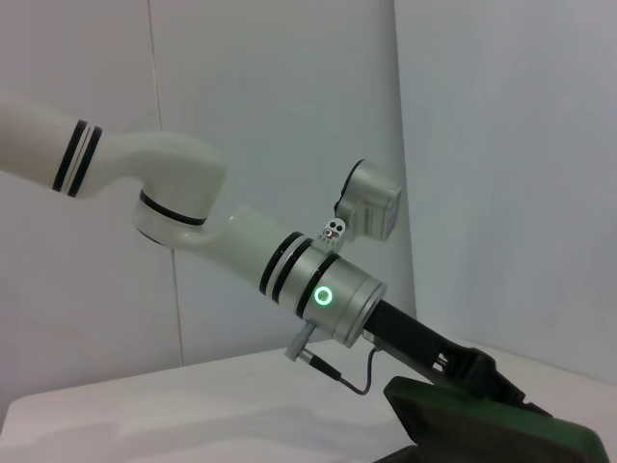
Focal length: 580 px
In this image, which is closer: the spot at pixel (138, 313) or the spot at pixel (110, 415)? Should be the spot at pixel (110, 415).
How far does the spot at pixel (78, 185) lie from the point of view of this shot, in cm? I'd estimate 40.3 centimeters.
How far back from the lens is the spot at pixel (144, 277), in cm? 74.5 centimeters.
What is the Euclidean distance between the spot at pixel (144, 277) and the spot at pixel (78, 185), in cm? Around 35.8 centimeters.
What depth would a depth sensor at the camera report for the spot at pixel (531, 41), in cm? About 64.1 centimeters.
